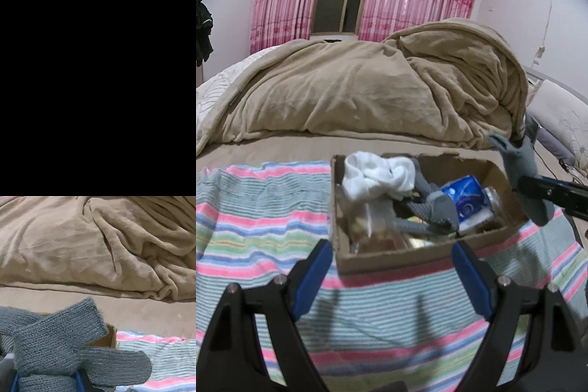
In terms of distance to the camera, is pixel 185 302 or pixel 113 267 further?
pixel 185 302

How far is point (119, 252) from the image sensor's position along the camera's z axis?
39.2cm

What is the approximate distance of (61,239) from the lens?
40.2 centimetres

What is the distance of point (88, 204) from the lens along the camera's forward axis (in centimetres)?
45.7

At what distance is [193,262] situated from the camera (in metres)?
0.41

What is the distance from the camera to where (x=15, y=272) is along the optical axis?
43.1 cm

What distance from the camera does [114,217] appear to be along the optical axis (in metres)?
0.39

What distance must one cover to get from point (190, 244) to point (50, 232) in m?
0.34

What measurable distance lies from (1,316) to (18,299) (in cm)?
31.1

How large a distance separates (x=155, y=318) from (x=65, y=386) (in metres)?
0.32

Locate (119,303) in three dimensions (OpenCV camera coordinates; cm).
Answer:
(4.9, 2.2, 41.5)

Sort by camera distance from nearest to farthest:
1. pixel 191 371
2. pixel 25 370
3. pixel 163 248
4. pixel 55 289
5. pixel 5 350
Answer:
pixel 25 370 < pixel 5 350 < pixel 191 371 < pixel 163 248 < pixel 55 289

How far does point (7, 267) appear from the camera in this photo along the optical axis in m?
0.42

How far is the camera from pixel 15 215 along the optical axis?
0.52m

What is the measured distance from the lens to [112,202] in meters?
0.41

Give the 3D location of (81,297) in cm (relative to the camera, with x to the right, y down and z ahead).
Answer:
(-4.0, 0.8, 42.2)

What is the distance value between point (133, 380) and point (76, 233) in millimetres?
352

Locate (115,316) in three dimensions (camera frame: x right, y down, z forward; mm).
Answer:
(39, 46, 378)

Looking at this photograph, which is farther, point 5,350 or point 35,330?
point 5,350

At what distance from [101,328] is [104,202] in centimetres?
39.1

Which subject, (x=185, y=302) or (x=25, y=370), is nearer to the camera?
(x=25, y=370)

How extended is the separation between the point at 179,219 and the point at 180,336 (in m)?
0.26

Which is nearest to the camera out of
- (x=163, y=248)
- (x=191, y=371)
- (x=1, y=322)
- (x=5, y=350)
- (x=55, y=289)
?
(x=1, y=322)
